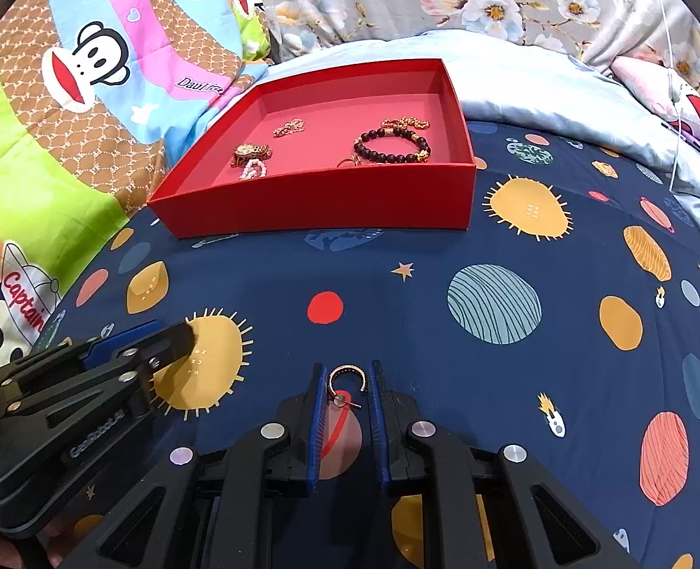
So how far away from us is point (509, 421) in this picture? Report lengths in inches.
about 4 inches

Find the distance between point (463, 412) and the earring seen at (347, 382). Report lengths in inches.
about 2 inches

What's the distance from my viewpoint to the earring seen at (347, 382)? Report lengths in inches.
about 5 inches

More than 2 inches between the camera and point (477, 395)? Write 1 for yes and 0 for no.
1

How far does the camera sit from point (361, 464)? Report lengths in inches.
about 4 inches

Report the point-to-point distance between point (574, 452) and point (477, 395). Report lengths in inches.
about 2 inches

